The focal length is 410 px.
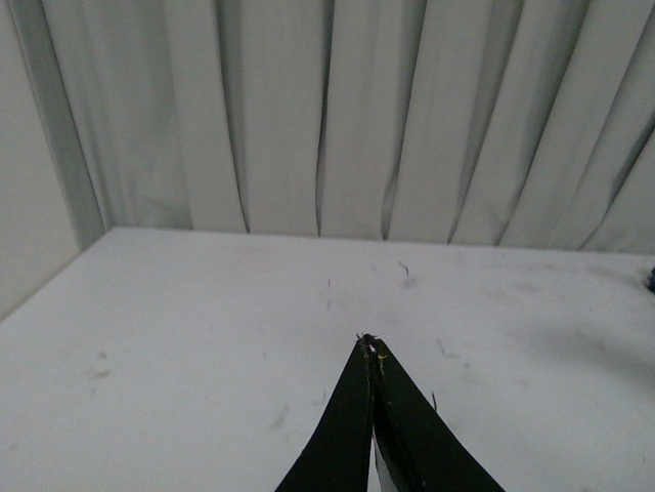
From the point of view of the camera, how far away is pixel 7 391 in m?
0.406

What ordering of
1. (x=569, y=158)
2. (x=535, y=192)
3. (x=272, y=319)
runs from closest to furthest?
(x=272, y=319)
(x=569, y=158)
(x=535, y=192)

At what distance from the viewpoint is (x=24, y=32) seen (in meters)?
0.488

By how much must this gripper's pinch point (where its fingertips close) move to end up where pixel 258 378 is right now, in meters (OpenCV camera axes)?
(-0.083, 0.113, 0.330)

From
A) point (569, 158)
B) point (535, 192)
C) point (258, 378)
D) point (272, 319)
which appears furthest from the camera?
point (535, 192)

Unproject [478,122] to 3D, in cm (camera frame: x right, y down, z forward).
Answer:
(21.2, -18.2, 57.5)

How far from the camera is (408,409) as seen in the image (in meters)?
0.074

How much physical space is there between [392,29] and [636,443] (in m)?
0.517

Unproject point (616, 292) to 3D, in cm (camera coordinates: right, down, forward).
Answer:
(42.4, 6.1, 59.5)

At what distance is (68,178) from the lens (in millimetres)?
592

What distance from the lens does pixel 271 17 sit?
501mm

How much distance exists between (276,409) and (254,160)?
372 mm

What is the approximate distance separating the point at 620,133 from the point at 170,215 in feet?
2.302

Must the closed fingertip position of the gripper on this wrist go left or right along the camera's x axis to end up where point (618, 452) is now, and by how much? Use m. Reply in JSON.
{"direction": "right", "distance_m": 0.260}

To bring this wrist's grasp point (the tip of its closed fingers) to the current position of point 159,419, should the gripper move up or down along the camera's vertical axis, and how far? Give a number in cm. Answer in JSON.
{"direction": "down", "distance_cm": 13.8}

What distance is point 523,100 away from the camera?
0.552m

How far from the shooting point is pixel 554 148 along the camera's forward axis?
577mm

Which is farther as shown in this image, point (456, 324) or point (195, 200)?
point (195, 200)

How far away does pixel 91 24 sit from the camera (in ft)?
1.678

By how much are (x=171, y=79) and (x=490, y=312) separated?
540mm

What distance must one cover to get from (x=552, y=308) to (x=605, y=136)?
25.2cm

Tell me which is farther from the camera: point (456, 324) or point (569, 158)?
point (569, 158)

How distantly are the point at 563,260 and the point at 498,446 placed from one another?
0.409 m

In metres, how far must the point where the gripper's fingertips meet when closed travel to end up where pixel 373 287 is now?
0.488

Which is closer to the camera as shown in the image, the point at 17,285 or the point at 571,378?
the point at 571,378

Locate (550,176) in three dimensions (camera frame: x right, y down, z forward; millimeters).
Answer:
(330, -111, 604)

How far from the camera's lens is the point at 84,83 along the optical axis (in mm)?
557
